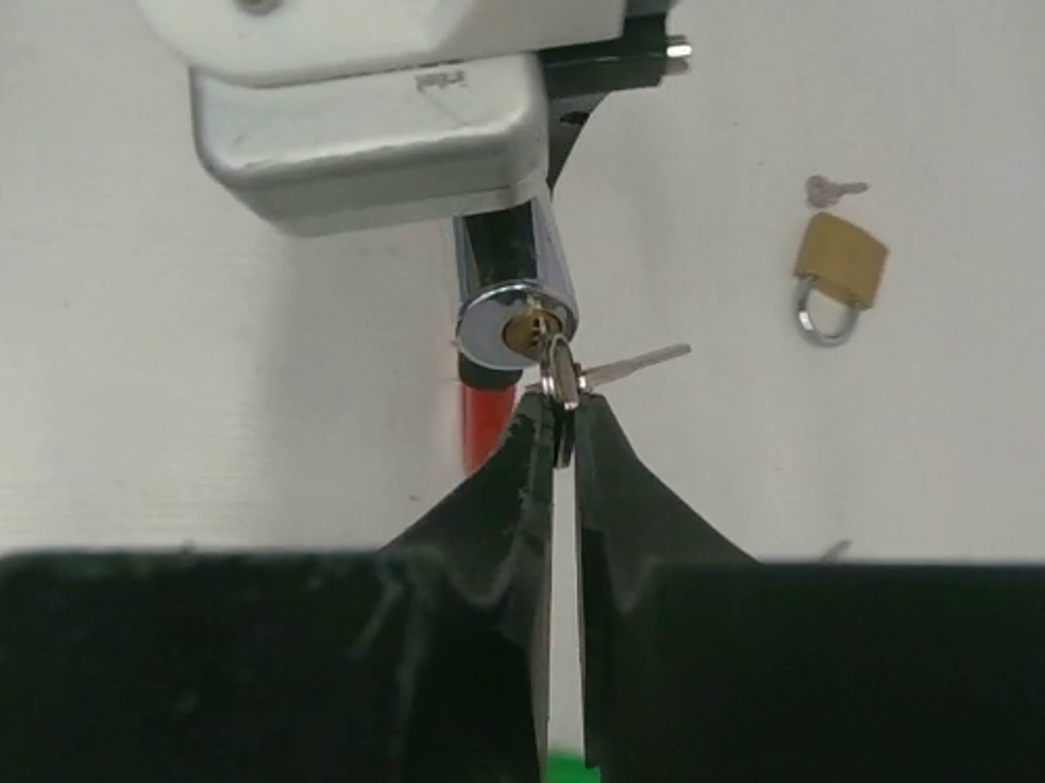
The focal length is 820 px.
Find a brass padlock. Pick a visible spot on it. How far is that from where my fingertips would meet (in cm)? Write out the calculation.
Where the fingertips would meet: pixel (568, 413), depth ~ 14.9 cm
Brass padlock: pixel (840, 259), depth ~ 45.2 cm
Ahead = object depth - fingertip depth = 45.2 - 14.9 = 30.3 cm
Right of the fingertips ~ 14.8 cm
Down from the fingertips ~ -4.9 cm
Distance = sqrt(ahead**2 + right**2 + down**2) = sqrt(30.3**2 + 14.8**2 + (-4.9)**2) = 34.1 cm
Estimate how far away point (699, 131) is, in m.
0.460
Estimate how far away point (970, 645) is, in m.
0.032
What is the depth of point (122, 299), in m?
0.343
